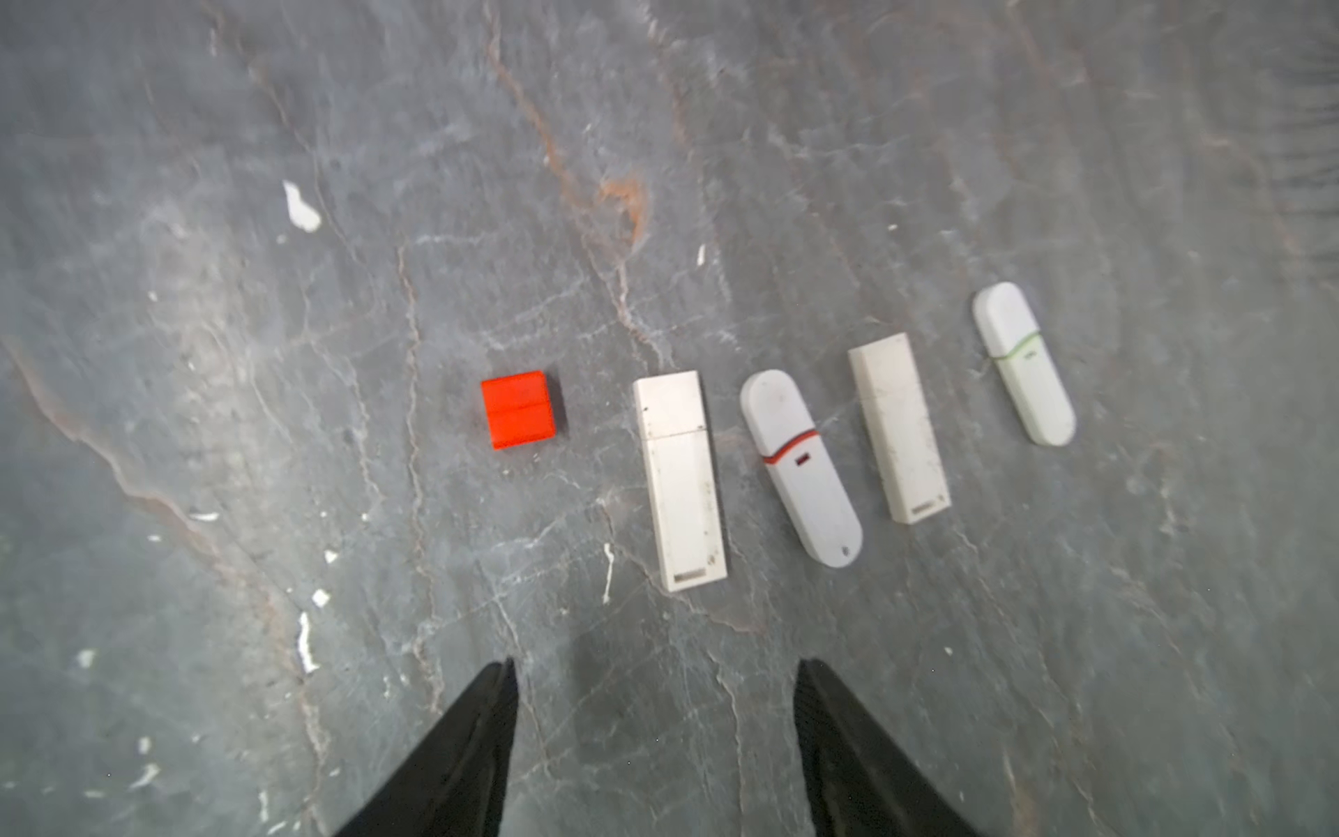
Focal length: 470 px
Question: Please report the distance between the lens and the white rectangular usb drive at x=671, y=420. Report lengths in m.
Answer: ~0.13 metres

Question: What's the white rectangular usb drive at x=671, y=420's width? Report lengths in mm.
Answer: ~19 millimetres

